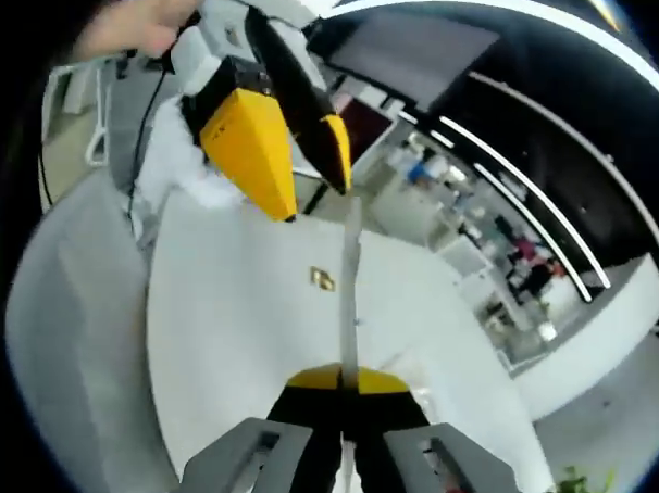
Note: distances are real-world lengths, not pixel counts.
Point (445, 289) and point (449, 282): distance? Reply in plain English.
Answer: Measured in 3D, the distance from point (445, 289) to point (449, 282) is 13.1 cm.
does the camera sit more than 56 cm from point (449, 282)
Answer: Yes.
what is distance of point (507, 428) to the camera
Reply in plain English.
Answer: The camera depth at point (507, 428) is 42.7 cm.
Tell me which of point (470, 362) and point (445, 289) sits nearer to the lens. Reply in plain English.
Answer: Between point (470, 362) and point (445, 289), the one closer to the camera is point (470, 362).
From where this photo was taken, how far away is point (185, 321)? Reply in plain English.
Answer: From the viewpoint of this photo, point (185, 321) is 27.6 cm away.
